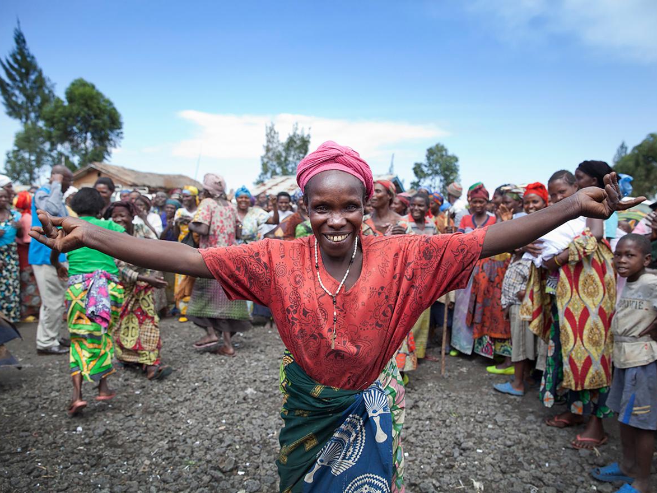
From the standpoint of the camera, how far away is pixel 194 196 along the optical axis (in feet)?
28.4

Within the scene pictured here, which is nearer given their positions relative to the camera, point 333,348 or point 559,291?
point 333,348

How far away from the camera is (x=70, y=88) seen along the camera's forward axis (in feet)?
111

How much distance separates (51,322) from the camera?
227 inches

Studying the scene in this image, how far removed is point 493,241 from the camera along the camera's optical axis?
170 centimetres

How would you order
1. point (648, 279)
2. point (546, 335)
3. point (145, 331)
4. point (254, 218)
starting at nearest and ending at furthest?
1. point (648, 279)
2. point (546, 335)
3. point (145, 331)
4. point (254, 218)

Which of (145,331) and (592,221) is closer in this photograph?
(592,221)

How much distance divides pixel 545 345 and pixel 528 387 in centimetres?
68

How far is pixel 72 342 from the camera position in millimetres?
3996

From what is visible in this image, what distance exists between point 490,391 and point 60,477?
3.93m

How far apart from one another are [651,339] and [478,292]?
2595 millimetres

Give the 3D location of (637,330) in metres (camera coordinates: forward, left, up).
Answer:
(3.05, -2.16, -0.59)

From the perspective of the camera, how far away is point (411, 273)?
1.79 meters

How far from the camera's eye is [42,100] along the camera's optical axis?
47.2 metres

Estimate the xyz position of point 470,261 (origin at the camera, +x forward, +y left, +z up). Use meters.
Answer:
(1.73, -0.56, -0.06)

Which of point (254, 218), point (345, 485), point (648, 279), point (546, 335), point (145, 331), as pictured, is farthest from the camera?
point (254, 218)

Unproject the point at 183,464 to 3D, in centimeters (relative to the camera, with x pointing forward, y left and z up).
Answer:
(325, 106, -160)

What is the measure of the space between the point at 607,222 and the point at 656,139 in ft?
68.5

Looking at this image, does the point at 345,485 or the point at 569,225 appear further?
the point at 569,225

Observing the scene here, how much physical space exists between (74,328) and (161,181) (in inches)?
1059

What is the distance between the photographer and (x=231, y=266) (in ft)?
5.84

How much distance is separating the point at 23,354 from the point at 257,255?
548 cm

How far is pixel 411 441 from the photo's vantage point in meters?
3.57
